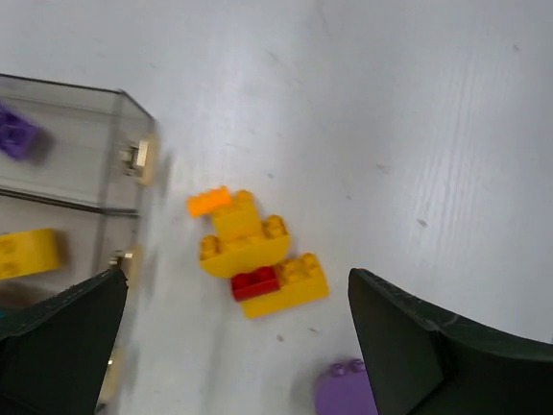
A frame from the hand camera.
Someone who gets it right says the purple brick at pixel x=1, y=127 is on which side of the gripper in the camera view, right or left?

left

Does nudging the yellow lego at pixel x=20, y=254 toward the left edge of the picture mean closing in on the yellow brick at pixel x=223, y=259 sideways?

no

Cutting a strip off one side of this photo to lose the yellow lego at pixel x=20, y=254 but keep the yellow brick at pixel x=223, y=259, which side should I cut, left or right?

left

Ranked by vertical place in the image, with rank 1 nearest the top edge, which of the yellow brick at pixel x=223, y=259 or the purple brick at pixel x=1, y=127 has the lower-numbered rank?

the purple brick

